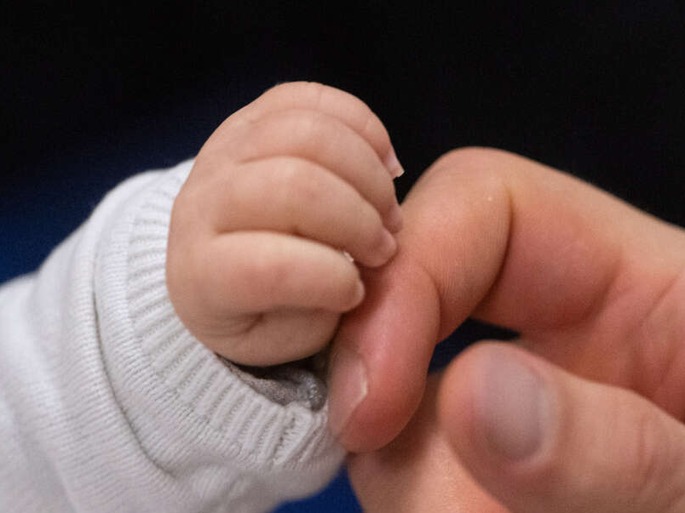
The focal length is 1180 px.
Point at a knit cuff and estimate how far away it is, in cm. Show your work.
Pixel: (205, 369)
Edges: (122, 225), (313, 489)
Apparent size = sqrt((313 - 122)^2 + (489 - 225)^2) = 326 px
Actual size ≈ 4.6 cm
Depth = focal length * actual size / apparent size = 1180 * 4.6 / 326 = 16.7 cm
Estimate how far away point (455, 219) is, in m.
0.17
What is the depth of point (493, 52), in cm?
18.8
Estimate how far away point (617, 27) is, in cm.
20.7
